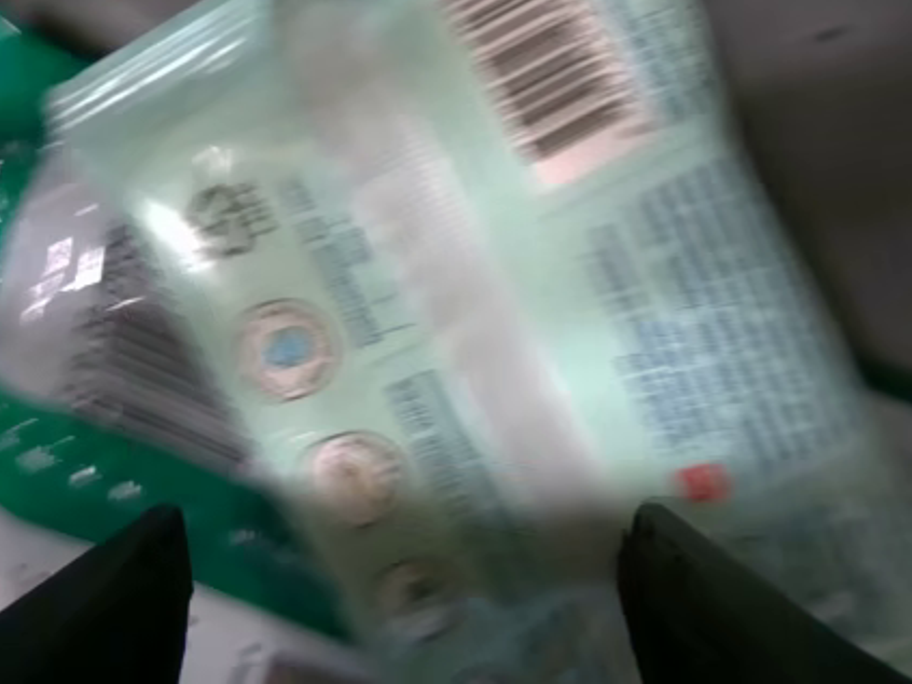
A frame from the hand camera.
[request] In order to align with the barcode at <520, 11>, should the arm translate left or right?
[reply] right
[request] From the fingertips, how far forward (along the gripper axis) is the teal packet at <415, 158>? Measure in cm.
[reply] 1.6
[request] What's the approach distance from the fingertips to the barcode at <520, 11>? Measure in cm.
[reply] 2.3
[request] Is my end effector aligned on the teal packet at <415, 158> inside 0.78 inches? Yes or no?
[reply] no
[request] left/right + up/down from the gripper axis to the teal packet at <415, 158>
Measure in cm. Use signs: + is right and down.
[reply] [0.2, -4.9]
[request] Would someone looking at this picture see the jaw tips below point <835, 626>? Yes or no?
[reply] no
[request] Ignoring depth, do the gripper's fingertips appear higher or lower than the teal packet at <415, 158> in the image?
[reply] lower
